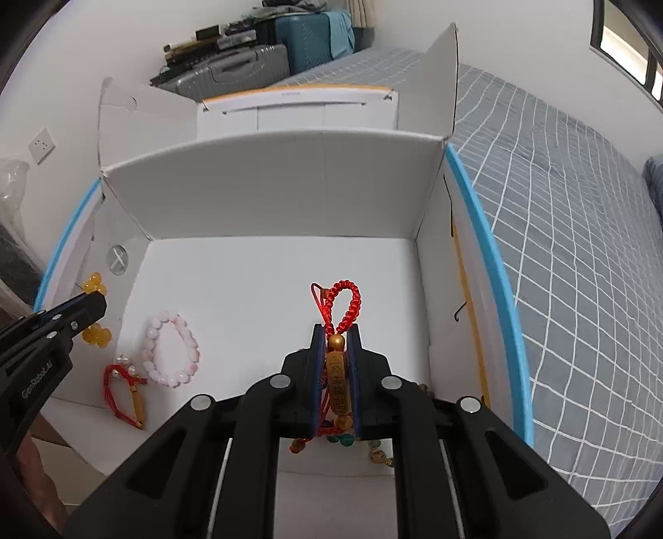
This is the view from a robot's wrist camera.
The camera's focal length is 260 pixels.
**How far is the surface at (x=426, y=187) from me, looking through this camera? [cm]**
20

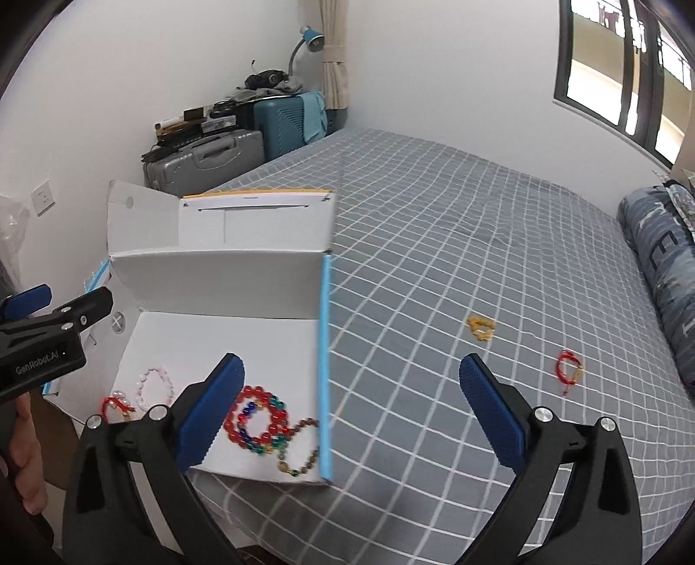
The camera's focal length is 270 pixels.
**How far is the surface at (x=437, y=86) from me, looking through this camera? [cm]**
90

